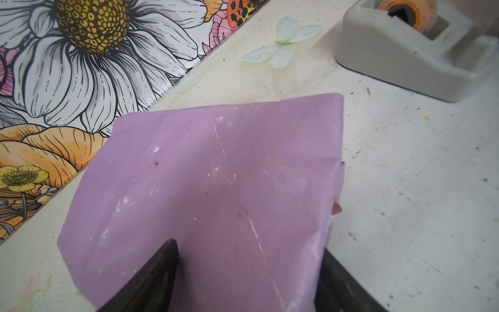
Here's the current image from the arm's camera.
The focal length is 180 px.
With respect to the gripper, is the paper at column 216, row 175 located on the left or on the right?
Left.
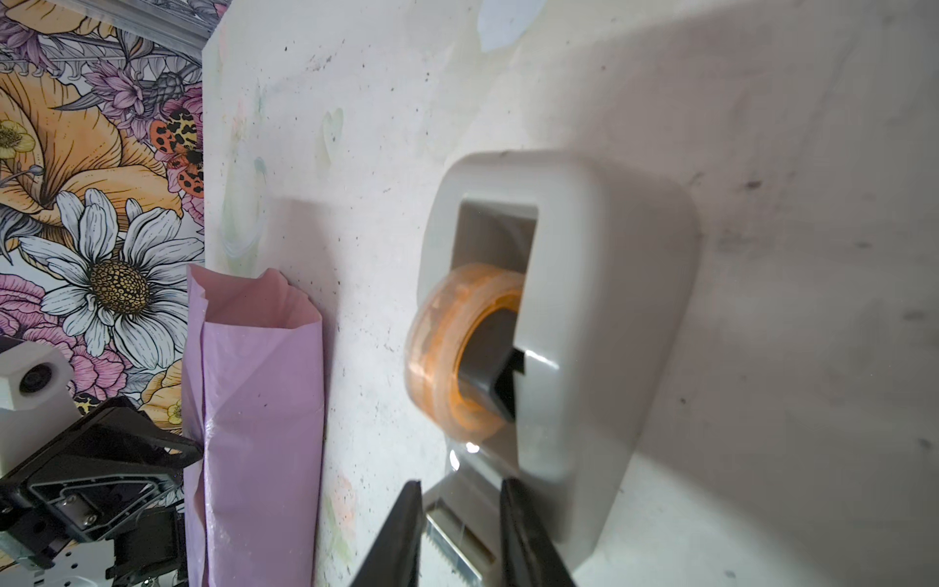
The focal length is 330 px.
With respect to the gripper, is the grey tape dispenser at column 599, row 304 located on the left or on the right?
Right.
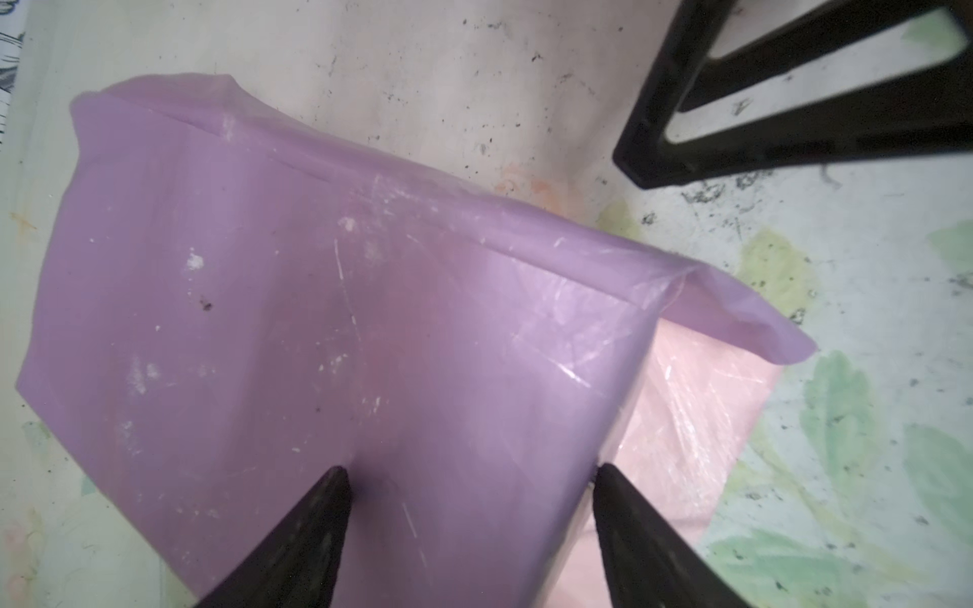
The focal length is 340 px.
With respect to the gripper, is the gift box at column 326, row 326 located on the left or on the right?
Left.
